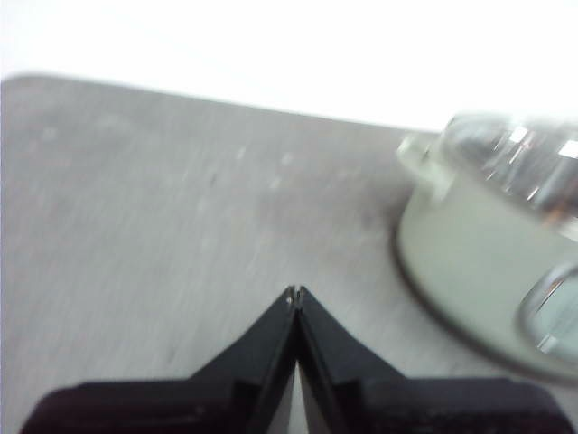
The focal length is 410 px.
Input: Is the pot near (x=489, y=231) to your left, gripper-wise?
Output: No.
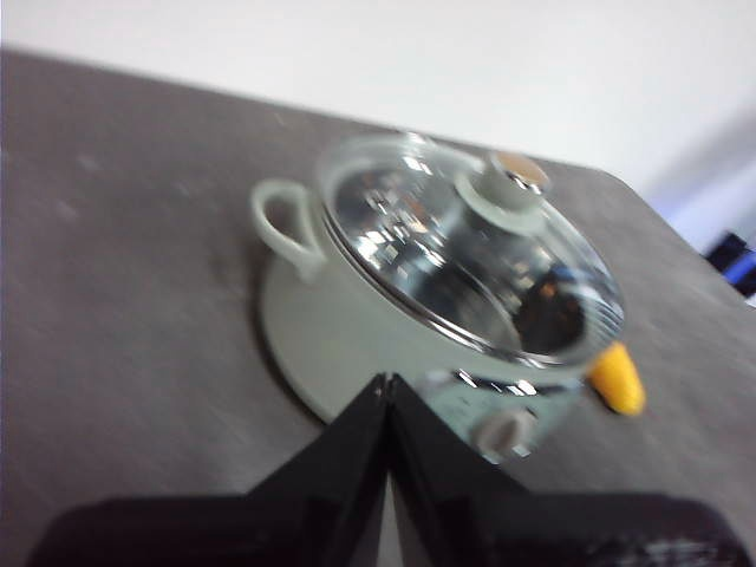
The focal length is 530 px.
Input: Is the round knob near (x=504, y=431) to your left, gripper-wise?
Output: No.
